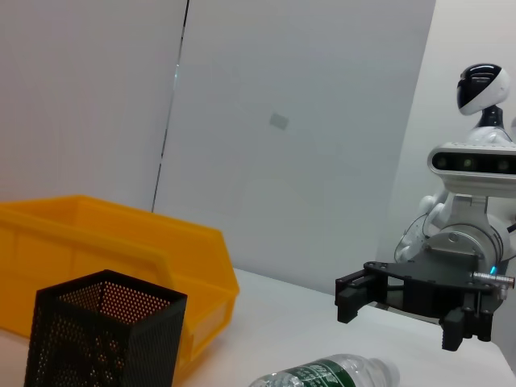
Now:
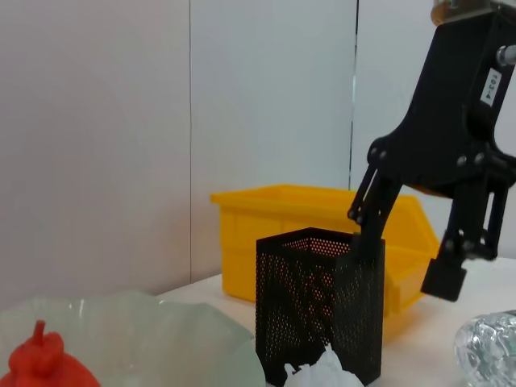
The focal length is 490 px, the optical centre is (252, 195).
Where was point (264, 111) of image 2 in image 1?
[71, 107]
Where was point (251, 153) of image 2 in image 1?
[50, 152]
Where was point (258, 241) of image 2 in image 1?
[39, 291]
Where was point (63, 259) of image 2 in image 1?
out of view
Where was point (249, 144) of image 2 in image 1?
[48, 142]
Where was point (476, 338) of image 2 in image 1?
out of view
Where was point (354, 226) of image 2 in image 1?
[156, 267]
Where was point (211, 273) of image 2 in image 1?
out of view
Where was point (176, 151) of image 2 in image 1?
out of view
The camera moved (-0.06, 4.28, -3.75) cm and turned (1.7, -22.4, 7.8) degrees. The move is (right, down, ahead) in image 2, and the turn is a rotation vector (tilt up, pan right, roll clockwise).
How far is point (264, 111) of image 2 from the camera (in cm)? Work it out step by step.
Match in image 1: (71, 107)
Lens distortion: small
Without the rotation = (71, 107) rotated by (-1.7, 22.4, -7.8) degrees = (262, 138)
Parallax in y = 138 - 111 = 27 px
Pixels from centre = 138 - 195 = -57 px
Depth = (focal length × move down - pixels from centre × move ahead) / parallax = (490 × 4.28 - (-57) × (-3.75)) / 27 = (2097.2 - 213.75) / 27 = 1883.45 / 27 = 69.8 cm
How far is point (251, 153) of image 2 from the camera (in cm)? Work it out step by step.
Match in image 1: (50, 152)
Lens distortion: small
Without the rotation = (50, 152) rotated by (-1.7, 22.4, -7.8) degrees = (249, 183)
Parallax in y = 183 - 153 = 30 px
Pixels from centre = 183 - 195 = -12 px
Depth = (focal length × move down - pixels from centre × move ahead) / parallax = (490 × 4.28 - (-12) × (-3.75)) / 30 = (2097.2 - 45) / 30 = 2052.2 / 30 = 68.4 cm
